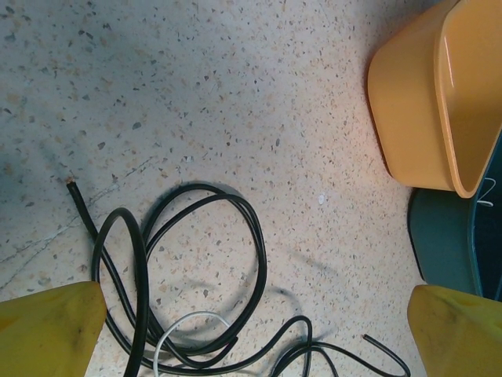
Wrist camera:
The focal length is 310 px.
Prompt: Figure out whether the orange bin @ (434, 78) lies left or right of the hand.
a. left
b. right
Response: b.

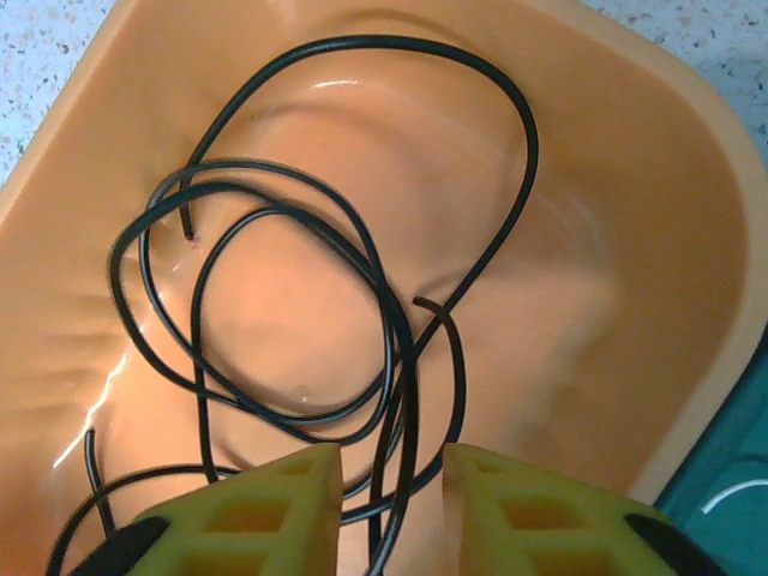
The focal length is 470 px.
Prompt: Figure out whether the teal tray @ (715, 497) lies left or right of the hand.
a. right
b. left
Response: a.

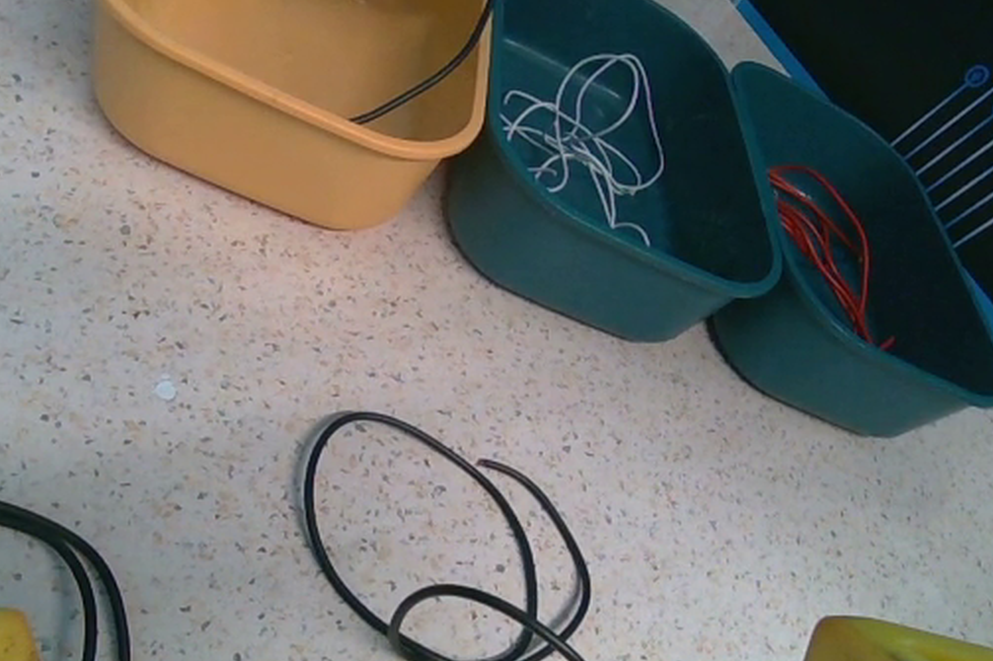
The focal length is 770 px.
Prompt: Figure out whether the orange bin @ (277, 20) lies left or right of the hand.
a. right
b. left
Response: b.

